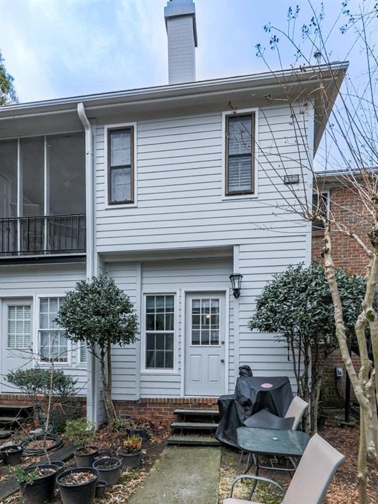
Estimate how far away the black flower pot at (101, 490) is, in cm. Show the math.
Edges: (101, 480), (98, 498)
Physical size ≈ 19.2 cm
Size in the image = √((101 − 98)² + (498 − 480)²) = 18 px
Focal length ≈ 310 px
Distance from the camera = focal length × physical size / size in the image = 310 × 19.2 / 18 = 330.7 cm
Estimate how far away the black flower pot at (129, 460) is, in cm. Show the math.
Edges: (118, 455), (142, 455)
Physical size ≈ 30.1 cm
Size in the image = 142 − 118 = 24 px
Distance from the camera = focal length × physical size / size in the image = 310 × 30.1 / 24 = 388.8 cm
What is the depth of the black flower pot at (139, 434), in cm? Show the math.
Edges: (128, 435), (148, 434)
Physical size ≈ 30.5 cm
Size in the image = √((148 − 128)² + (435 − 434)²) = 20 px
Distance from the camera = focal length × physical size / size in the image = 310 × 30.5 / 20 = 472.8 cm
